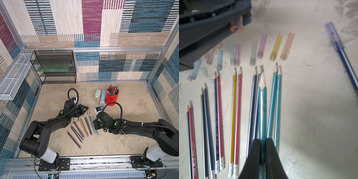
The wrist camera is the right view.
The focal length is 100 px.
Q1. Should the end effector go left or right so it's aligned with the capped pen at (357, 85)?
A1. right

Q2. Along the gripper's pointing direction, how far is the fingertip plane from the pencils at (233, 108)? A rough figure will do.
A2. 4in

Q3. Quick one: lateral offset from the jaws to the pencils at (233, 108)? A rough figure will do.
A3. left by 2in

